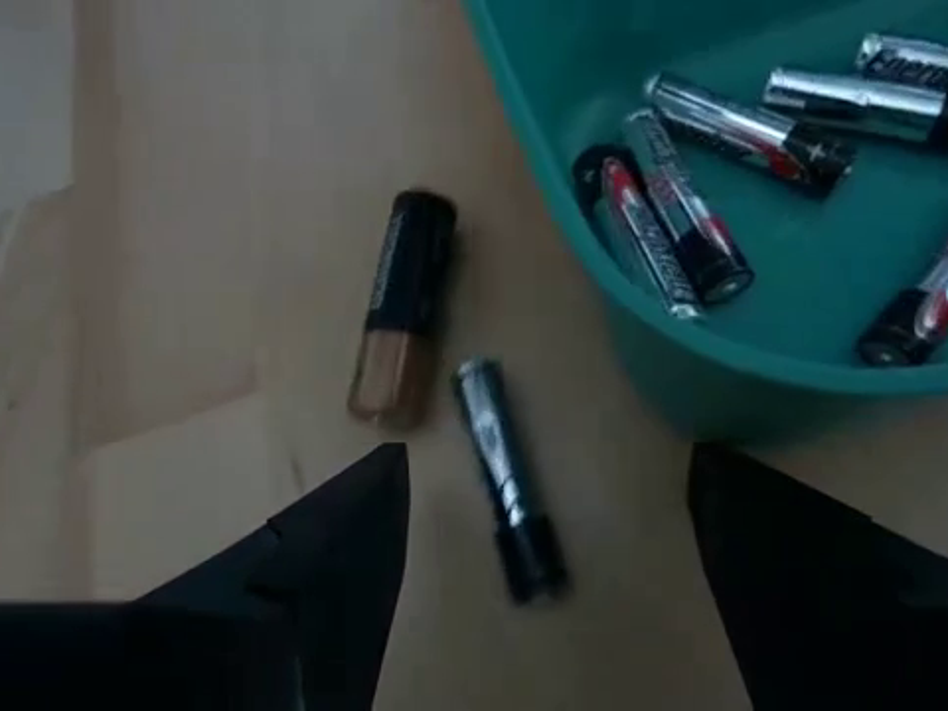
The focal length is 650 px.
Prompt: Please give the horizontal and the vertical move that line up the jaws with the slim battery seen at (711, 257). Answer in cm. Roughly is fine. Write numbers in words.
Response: Three centimetres right; three centimetres up.

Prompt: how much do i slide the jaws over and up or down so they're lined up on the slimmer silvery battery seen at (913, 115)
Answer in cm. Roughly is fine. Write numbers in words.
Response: Eight centimetres right; six centimetres up.

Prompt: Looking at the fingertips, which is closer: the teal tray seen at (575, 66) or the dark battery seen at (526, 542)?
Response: The dark battery.

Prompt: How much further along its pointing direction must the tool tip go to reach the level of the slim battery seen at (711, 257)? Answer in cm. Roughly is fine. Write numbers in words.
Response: Three centimetres.

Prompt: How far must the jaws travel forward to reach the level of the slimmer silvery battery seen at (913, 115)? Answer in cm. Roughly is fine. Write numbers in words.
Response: Four centimetres.

